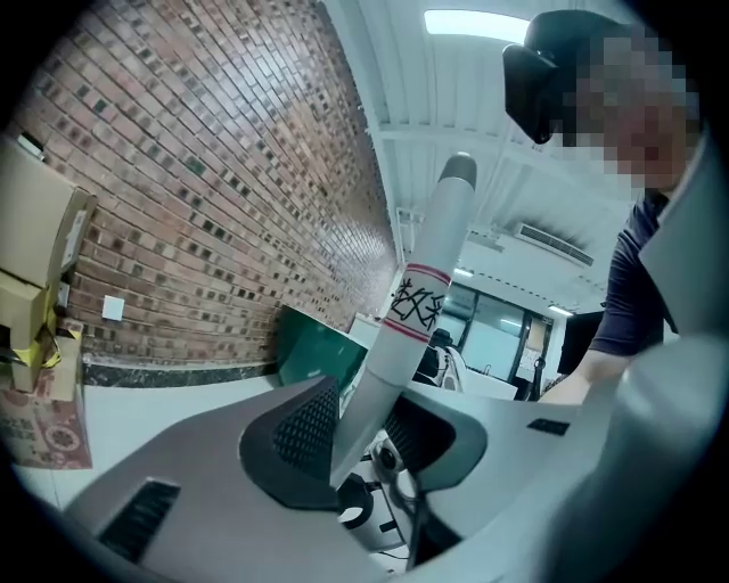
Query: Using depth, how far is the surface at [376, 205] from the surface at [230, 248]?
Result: The distance is about 184 centimeters.
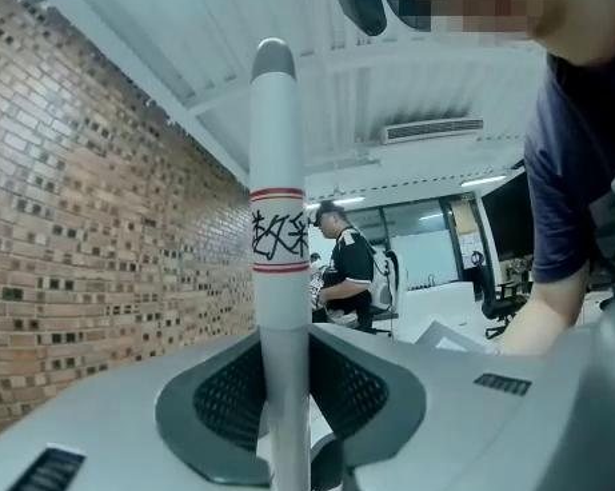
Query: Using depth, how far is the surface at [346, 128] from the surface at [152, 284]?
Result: The distance is about 266 centimeters.
